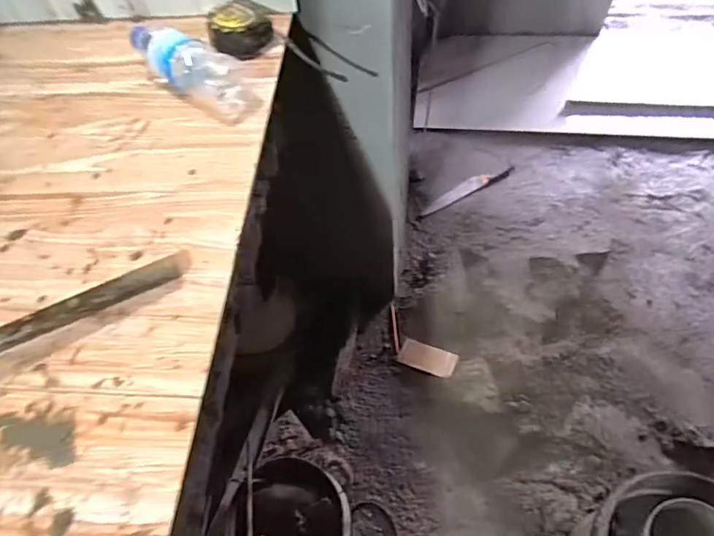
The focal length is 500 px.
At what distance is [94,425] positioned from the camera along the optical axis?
1.479 feet

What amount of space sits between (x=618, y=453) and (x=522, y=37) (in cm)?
168.6

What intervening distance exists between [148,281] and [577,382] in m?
1.26

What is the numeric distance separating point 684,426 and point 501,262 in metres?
0.65

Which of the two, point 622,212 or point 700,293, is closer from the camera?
point 700,293

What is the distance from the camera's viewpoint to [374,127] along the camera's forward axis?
3.345ft

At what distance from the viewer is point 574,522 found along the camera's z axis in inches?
46.76

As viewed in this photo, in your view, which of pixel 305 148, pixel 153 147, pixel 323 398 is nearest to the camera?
pixel 153 147

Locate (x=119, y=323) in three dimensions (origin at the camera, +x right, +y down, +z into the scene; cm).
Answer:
(-24.1, 5.6, 51.2)

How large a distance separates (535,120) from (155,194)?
6.696 ft

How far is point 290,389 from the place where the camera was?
1.40 meters

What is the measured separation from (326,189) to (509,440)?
32.68 inches

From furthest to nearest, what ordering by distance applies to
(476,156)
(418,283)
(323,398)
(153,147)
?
(476,156) > (418,283) > (323,398) > (153,147)

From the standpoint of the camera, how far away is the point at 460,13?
2.09 metres

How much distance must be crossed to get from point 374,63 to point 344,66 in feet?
0.18

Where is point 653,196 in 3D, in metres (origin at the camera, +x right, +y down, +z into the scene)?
(1.058, -0.254, 1.802)

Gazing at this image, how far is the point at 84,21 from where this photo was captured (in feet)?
2.75

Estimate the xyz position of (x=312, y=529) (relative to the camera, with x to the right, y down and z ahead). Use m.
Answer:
(-0.102, 0.596, 1.151)

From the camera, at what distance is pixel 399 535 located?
1.25 metres

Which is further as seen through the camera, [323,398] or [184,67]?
[323,398]

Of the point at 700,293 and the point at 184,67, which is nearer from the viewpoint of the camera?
the point at 184,67

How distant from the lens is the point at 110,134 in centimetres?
67.4

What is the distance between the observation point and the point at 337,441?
1.39m
